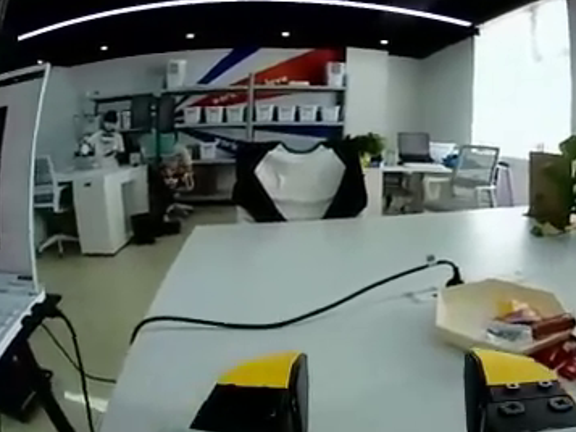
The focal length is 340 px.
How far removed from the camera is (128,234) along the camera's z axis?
3.349m

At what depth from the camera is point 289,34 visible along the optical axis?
4.716m

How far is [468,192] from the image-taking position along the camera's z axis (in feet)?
8.061

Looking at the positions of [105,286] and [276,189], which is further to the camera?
[105,286]

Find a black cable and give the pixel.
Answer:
[286, 323]

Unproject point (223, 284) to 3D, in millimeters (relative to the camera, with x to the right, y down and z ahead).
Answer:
(-126, 127, 628)

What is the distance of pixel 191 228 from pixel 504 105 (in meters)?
3.794

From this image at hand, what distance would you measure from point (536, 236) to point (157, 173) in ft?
12.284

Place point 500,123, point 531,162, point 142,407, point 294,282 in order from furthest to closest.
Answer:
1. point 500,123
2. point 531,162
3. point 294,282
4. point 142,407

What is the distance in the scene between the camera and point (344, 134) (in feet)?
15.719

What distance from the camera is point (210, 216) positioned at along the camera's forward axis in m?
4.168

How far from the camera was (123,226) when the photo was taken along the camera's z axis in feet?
10.524

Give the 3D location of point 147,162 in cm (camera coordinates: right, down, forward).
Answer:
(-175.5, -61.7, 388.1)

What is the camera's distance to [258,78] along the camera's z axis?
15.993ft

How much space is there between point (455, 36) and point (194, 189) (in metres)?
4.230

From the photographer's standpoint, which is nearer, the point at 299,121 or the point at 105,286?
the point at 105,286

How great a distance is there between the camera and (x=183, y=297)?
57.8 centimetres

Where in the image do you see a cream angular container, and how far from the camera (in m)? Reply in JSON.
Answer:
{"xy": [484, 313], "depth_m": 0.435}

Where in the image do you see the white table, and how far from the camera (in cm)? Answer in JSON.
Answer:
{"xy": [349, 352], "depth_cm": 40.4}

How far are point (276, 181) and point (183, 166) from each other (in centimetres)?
308.7
